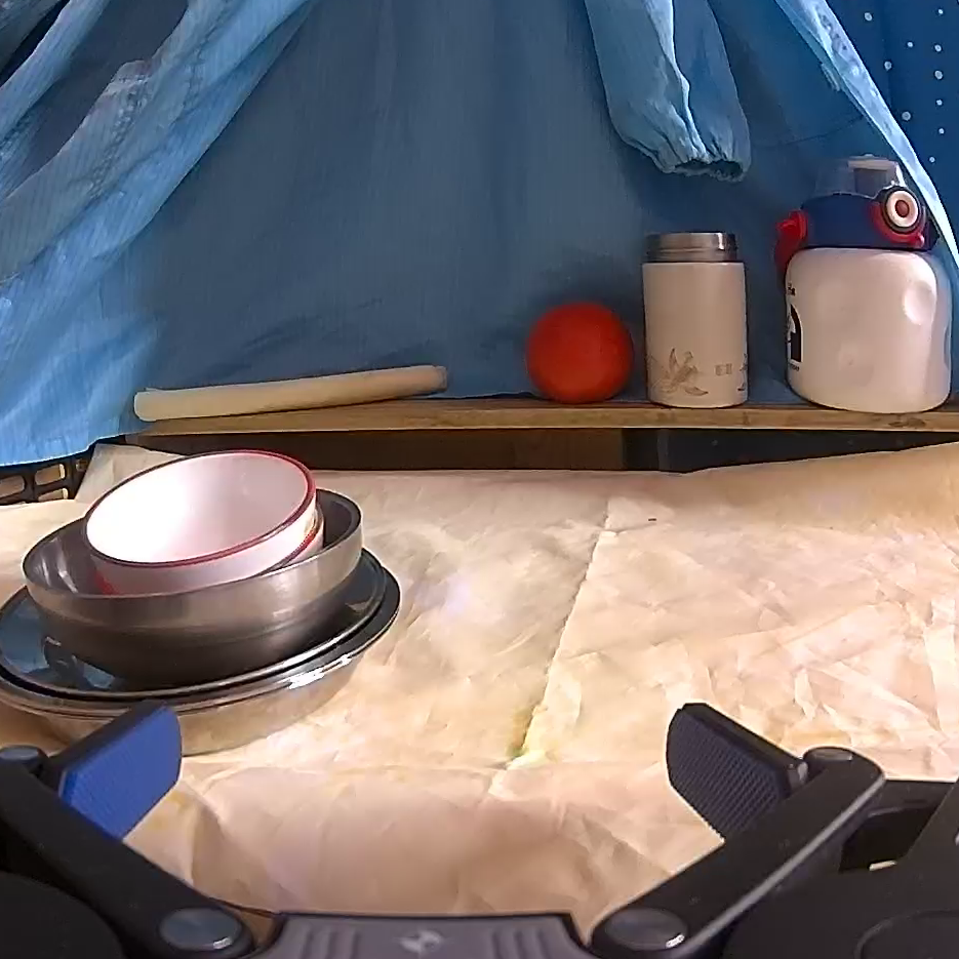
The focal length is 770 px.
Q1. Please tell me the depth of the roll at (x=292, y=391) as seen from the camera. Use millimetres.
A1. 553

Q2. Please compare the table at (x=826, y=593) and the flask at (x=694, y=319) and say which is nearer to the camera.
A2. table

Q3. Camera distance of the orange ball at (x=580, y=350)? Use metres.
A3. 0.481

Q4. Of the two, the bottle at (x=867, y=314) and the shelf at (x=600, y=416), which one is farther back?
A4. shelf

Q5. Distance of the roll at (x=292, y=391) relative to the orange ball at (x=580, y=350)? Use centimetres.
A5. 21.1

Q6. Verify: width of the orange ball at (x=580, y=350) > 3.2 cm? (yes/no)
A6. Yes.

